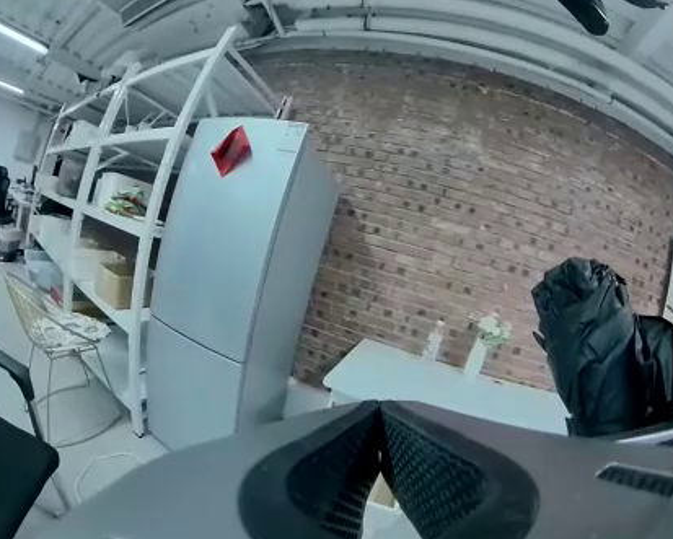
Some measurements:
Measured from the camera, the surface at (435, 445) is 6.5 centimetres away.
Comparing the surface at (173, 354) and the surface at (437, 370), the smaller distance from the camera belongs to the surface at (173, 354).
In this photo, of the surface at (429, 170) and the surface at (163, 409), the one closer to the camera is the surface at (163, 409).
The depth of the surface at (204, 145) is 87.4 centimetres.
Seen from the camera, the surface at (230, 238) lies at a depth of 82.0 centimetres.
